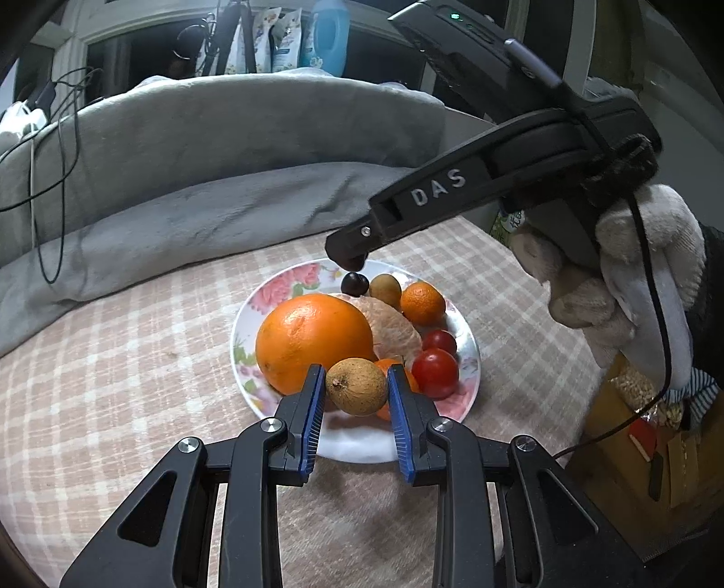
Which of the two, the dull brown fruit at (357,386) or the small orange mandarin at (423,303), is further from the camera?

small orange mandarin

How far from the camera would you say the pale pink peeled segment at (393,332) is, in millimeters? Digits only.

201

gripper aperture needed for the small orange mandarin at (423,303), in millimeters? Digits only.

37

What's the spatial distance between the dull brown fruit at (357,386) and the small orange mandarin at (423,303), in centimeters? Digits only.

10.3

